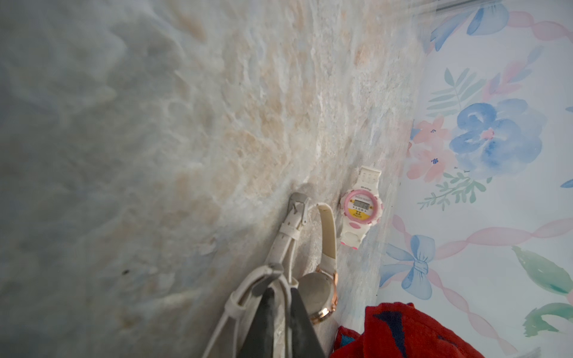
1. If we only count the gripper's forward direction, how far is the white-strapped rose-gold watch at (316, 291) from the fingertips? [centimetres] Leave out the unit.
1.8
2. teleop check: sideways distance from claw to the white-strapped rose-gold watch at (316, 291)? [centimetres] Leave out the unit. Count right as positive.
2.0
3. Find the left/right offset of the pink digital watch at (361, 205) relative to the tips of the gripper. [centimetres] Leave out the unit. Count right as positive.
6.4
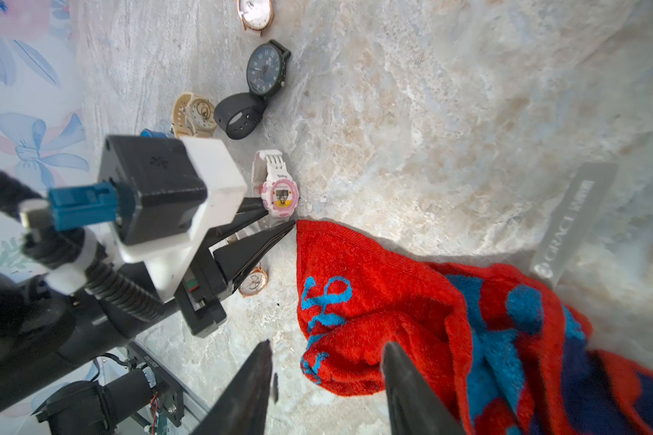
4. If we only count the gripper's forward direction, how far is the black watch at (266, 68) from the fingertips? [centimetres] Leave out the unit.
17.8
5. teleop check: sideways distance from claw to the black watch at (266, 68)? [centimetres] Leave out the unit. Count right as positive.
-5.9
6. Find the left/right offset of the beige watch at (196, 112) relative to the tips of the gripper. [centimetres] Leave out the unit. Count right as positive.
-14.1
